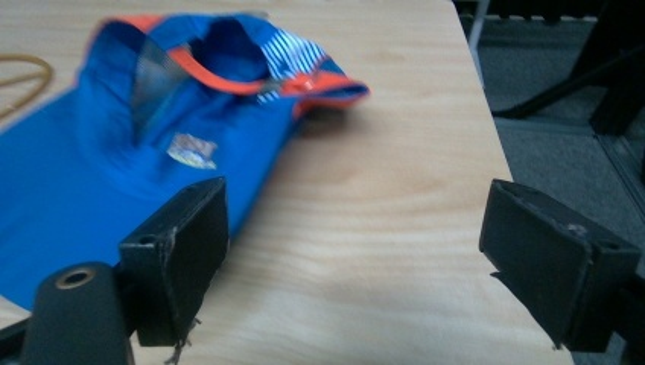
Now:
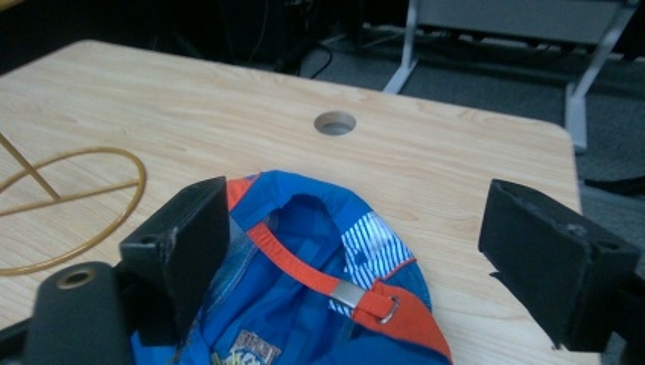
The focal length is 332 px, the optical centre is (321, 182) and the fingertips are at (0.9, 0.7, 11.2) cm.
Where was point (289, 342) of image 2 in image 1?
[225, 138]
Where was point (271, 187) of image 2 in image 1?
[187, 22]
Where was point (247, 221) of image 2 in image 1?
[165, 43]
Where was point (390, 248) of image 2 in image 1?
[307, 52]
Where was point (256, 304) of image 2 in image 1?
[187, 116]
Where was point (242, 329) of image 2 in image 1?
[177, 133]
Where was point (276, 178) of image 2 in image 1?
[190, 15]
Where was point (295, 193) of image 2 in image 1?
[212, 21]
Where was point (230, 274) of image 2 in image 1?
[158, 105]
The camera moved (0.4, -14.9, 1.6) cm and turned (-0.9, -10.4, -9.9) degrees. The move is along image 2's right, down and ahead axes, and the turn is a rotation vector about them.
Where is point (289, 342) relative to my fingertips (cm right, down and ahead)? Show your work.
Match in image 1: (225, 138)
Lens distortion: small
With the camera's turn undone = (225, 138) rotated by (0.9, 10.4, 9.9) degrees = (296, 124)
Parallax in y = 124 - 342 = -218 px
Pixels from centre = 124 - 182 = -58 px
Depth = (focal length * move down - pixels from centre * move ahead) / parallax = (332 * (-14.9) - (-58) * 1.6) / (-218) = (-4946.8 - (-92.8)) / (-218) = -4854 / (-218) = 22.3 cm
Right of the camera ~ -2.2 cm
Down from the camera ~ 10.9 cm
From the fingertips = (right, down, depth) - fingertips = (-2.2, 10.9, 22.3) - (0.9, 0.7, 11.2) = (-3.1, 10.2, 11.1) cm
Would the fingertips close on that exact spot? no
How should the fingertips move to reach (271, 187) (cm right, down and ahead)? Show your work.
Match in image 1: (187, 22)
Lens distortion: small
With the camera's turn undone = (187, 22) rotated by (0.9, 10.4, 9.9) degrees = (280, 8)
Parallax in y = 8 - 187 = -179 px
Pixels from centre = 8 - 182 = -174 px
Depth = (focal length * move down - pixels from centre * move ahead) / parallax = (332 * (-14.9) - (-174) * 1.6) / (-179) = (-4946.8 - (-278.4)) / (-179) = -4668.4 / (-179) = 26.1 cm
Right of the camera = (x - centre x) * depth / focal length = (271 - 321) * 26.1 / 332 = -3.9 cm
Down from the camera = (y - centre y) * depth / focal length = (187 - 182) * 26.1 / 332 = 0.4 cm
From the fingertips = (right, down, depth) - fingertips = (-3.9, 0.4, 26.1) - (0.9, 0.7, 11.2) = (-4.8, -0.3, 14.9) cm
Would the fingertips close on that exact spot? no
